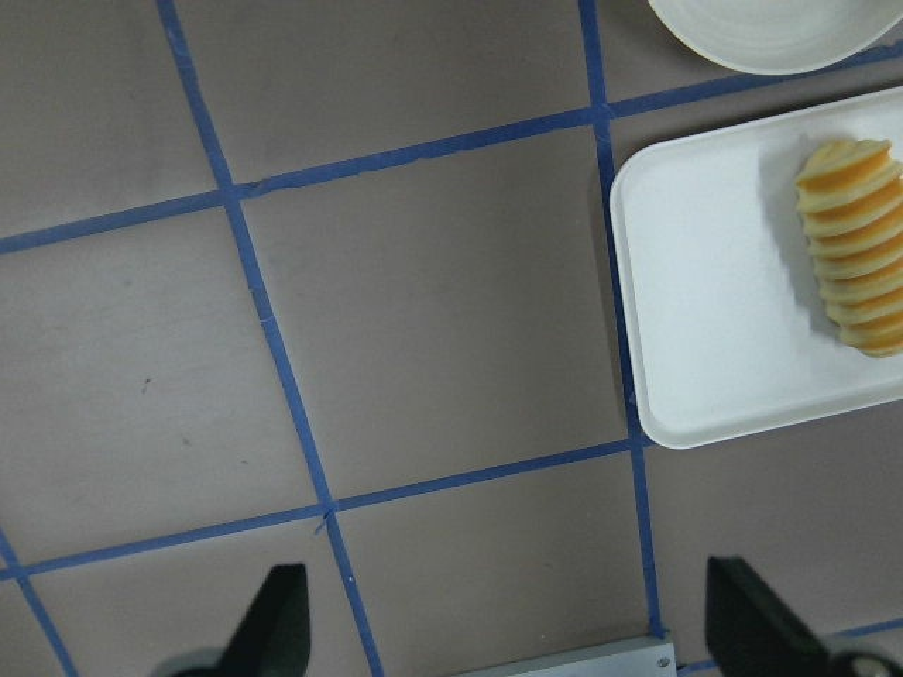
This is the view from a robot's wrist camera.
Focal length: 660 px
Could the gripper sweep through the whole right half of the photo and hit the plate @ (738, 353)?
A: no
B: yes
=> B: yes
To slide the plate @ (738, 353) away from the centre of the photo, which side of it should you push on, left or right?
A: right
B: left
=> B: left
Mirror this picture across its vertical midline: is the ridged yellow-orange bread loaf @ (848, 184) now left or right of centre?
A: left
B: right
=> A: left
